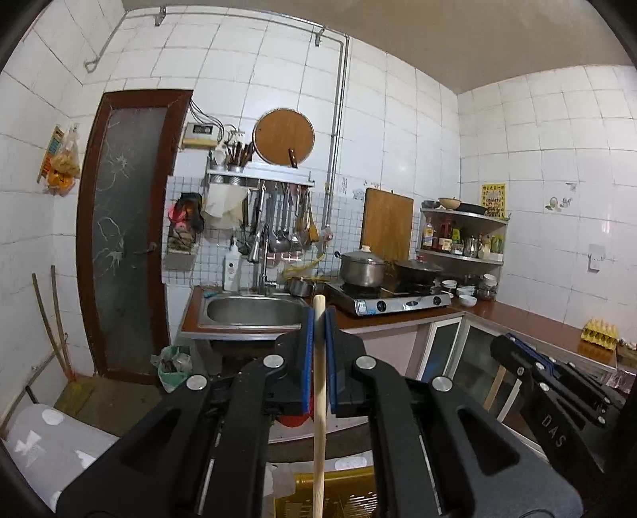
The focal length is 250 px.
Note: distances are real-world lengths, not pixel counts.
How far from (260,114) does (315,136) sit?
36.2 centimetres

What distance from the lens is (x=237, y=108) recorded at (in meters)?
1.189

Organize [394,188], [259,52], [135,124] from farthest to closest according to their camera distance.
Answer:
1. [394,188]
2. [259,52]
3. [135,124]

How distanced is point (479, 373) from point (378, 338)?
785mm

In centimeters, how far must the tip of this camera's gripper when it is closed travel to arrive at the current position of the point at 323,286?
127.4

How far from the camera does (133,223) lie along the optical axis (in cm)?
108.2

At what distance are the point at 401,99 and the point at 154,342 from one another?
97.80 inches

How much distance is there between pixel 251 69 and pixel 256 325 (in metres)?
1.450

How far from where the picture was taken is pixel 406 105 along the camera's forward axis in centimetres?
162.9

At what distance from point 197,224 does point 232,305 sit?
17.48 inches

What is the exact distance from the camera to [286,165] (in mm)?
1341

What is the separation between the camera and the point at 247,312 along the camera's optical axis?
1027 millimetres

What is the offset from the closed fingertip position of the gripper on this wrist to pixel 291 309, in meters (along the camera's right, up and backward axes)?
(-0.129, -0.228, -1.005)

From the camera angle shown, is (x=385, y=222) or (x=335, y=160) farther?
(x=385, y=222)

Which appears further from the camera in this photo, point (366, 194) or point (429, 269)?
point (366, 194)

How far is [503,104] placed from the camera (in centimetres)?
138.7

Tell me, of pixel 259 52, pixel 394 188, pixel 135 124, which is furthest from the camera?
pixel 394 188

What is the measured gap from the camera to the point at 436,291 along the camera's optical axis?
1.392 meters

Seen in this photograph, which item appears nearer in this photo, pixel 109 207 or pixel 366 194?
pixel 109 207

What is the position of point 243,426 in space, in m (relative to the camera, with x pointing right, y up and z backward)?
(-0.018, -0.041, -0.046)

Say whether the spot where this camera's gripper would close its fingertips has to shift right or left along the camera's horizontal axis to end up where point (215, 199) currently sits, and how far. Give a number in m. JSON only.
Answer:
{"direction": "left", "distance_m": 0.488}

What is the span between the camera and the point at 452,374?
4.248 ft

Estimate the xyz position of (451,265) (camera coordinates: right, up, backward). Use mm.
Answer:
(1140, -103, -1897)

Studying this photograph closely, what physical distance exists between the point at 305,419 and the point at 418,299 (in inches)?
34.13

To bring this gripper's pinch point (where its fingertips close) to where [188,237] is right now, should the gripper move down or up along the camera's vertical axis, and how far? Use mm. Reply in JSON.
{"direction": "up", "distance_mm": 116}

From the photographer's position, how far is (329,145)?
1.436 metres

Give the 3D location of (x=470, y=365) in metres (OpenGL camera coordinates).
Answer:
(0.962, -0.706, -1.220)
